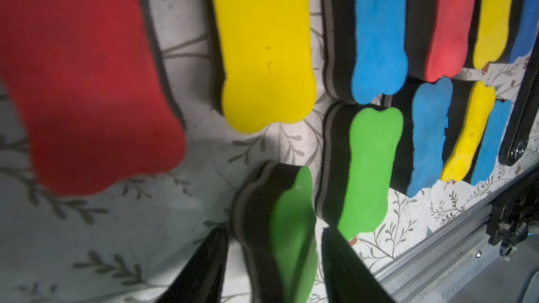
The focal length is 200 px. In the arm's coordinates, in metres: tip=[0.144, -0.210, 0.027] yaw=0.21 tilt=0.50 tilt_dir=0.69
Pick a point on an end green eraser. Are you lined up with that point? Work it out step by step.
End green eraser: at (292, 208)
Spot straight below the gripper: (271, 237)
Gap right in the picture: about 0.005 m
Gap up in the picture: about 0.020 m
Picture right, in the arm's axes = (cos(yaw), sin(yaw)) = (cos(0.21), sin(0.21)) = (0.978, 0.208)
Picture up, in the arm's axes = (-sin(yaw), cos(yaw)) = (-0.208, 0.978)
Move = gap right * picture right + gap up * picture up = 0.005 * (0.978, 0.208) + 0.020 * (-0.208, 0.978) = (0.001, 0.021) m
Goal = tip + move = (0.144, -0.210) + (0.001, 0.021) = (0.145, -0.189) m
Length of the move = sqrt(0.001^2 + 0.021^2) = 0.021 m
Lined up (within 0.02 m)? 0.021 >= 0.02, so no
